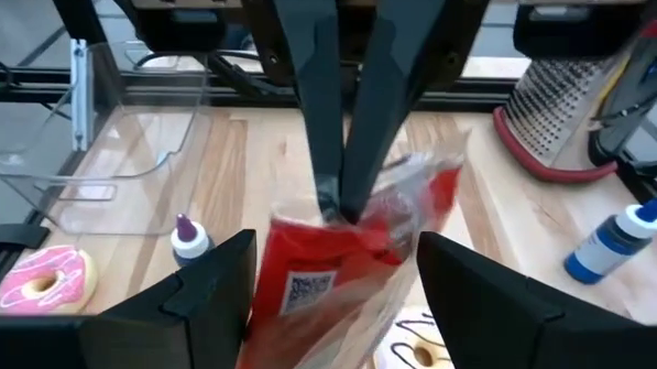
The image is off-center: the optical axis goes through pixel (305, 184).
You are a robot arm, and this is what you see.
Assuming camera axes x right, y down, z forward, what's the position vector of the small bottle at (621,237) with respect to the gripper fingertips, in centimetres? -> (27.4, 2.8, 20.8)
